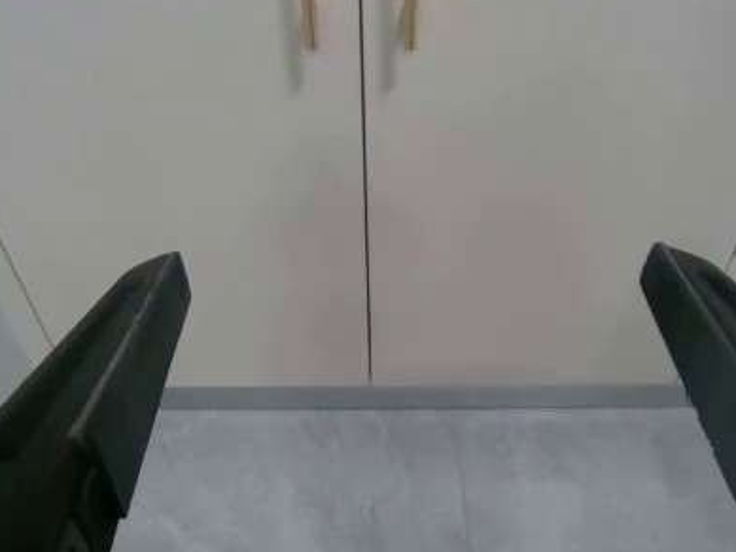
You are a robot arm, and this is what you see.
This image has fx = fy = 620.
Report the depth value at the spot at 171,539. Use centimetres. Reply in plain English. The camera sees the spot at 171,539 at a depth of 82.0 cm.
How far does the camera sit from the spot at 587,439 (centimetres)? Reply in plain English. The spot at 587,439 sits 90.9 cm from the camera.
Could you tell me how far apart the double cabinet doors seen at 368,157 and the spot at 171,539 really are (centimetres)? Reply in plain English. The distance from the double cabinet doors seen at 368,157 to the spot at 171,539 is 57.9 cm.
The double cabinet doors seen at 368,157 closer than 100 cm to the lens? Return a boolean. True
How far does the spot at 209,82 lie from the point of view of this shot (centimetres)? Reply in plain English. The depth at the spot at 209,82 is 56.5 cm.
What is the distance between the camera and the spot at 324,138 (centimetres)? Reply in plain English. The spot at 324,138 appears at a camera distance of 60.1 cm.
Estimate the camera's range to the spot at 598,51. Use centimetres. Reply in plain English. The spot at 598,51 lies at roughly 54.5 cm from the camera.
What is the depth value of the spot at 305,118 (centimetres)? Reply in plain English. The depth at the spot at 305,118 is 58.7 cm.
